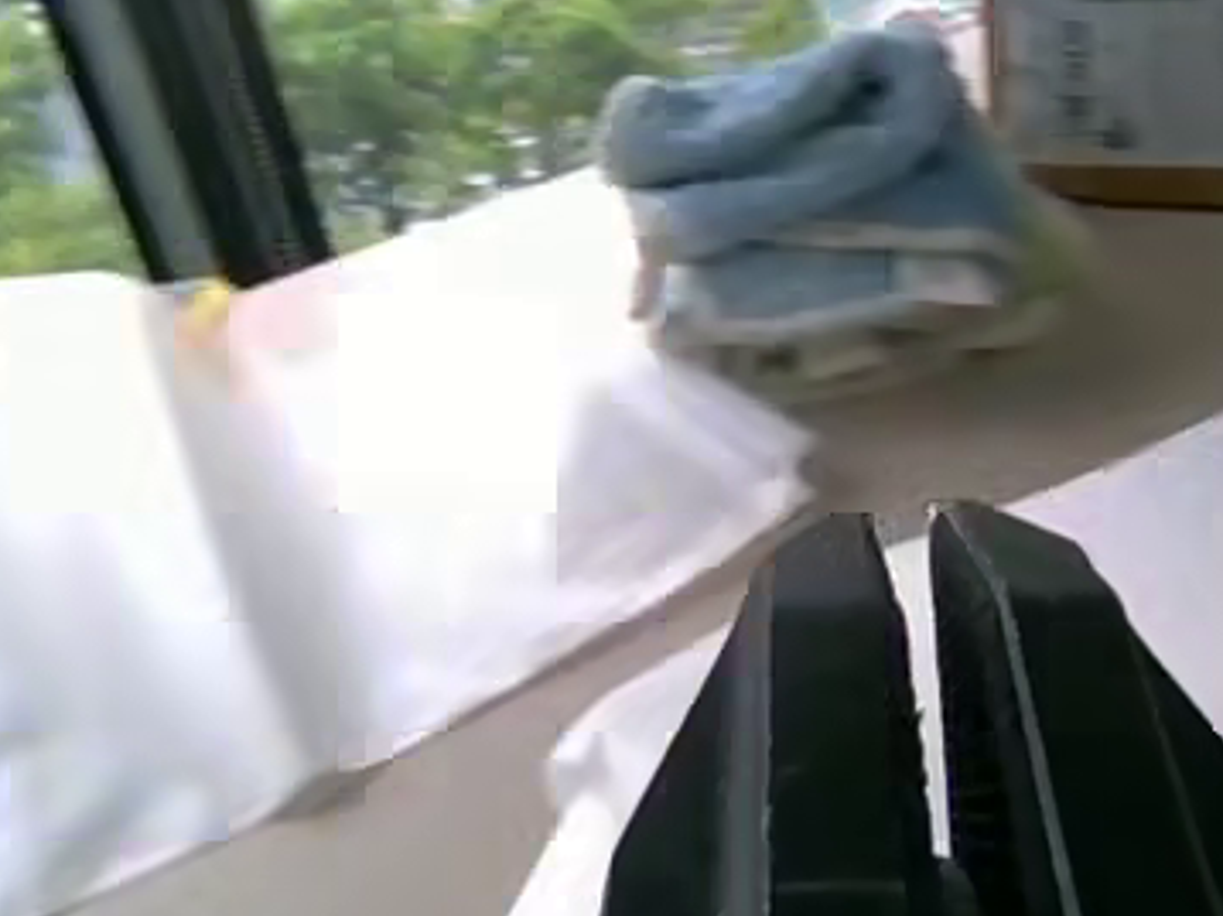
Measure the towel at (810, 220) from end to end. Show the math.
Actual size ≈ 12.2 cm
Endpoints: (639, 256), (1017, 178)
Apparent size = sqrt((1017 - 639)^2 + (256 - 178)^2) = 386 px
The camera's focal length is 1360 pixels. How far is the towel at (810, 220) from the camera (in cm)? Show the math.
Distance from the camera = focal length * actual size / apparent size = 1360 * 12.2 / 386 = 43.0 cm
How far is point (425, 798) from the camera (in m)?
0.287
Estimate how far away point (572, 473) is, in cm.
36.9
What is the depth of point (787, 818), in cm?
6.3
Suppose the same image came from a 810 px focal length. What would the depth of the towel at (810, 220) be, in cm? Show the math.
Distance from the camera = focal length * actual size / apparent size = 810 * 12.2 / 386 = 25.6 cm
